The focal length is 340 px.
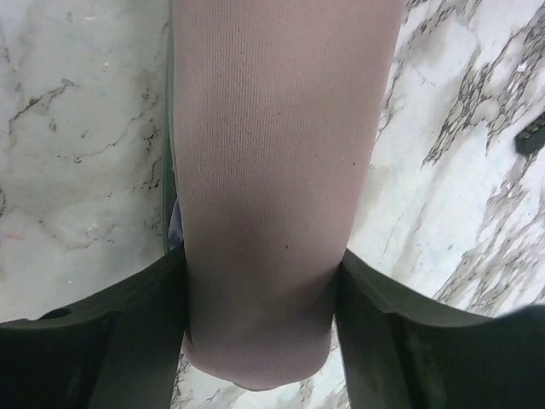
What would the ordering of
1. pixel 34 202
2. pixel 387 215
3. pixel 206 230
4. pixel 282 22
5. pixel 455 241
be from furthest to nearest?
pixel 455 241, pixel 387 215, pixel 34 202, pixel 206 230, pixel 282 22

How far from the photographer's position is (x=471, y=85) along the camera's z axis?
0.668 feet

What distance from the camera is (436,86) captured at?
0.193 m

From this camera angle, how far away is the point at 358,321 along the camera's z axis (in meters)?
0.097

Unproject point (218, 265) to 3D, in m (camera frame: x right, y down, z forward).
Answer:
(-0.019, 0.020, 0.112)

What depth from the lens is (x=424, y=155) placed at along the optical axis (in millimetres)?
209

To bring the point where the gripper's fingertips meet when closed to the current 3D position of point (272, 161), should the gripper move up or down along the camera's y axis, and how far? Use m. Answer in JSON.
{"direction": "up", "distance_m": 0.033}

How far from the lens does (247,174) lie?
99mm

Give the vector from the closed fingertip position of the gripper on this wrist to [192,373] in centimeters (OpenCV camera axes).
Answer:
(-4.4, 8.1, 5.1)

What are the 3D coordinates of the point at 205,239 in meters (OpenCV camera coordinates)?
(-0.023, 0.011, 0.109)

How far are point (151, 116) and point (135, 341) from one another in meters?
0.092

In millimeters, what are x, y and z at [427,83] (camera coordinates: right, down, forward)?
(87, -70, 190)

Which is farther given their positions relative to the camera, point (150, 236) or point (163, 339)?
point (150, 236)

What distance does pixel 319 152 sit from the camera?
100mm

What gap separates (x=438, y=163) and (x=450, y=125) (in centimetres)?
2.4

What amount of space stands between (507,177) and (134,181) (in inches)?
10.18

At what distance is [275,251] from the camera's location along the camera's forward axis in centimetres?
10.8

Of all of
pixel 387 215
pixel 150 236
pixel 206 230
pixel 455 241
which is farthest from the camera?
pixel 455 241

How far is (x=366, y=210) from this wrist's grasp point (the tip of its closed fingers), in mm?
87

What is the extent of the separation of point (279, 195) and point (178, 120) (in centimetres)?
3.8

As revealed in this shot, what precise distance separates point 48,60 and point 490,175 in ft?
0.887

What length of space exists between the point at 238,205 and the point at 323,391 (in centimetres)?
21.6

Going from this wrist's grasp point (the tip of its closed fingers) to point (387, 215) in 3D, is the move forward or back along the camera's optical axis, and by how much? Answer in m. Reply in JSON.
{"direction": "forward", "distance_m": 0.066}

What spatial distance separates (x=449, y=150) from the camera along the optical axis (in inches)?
8.49

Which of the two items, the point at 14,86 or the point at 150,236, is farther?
the point at 150,236

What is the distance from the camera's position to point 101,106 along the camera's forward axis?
132 millimetres

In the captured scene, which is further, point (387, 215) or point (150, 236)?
point (387, 215)
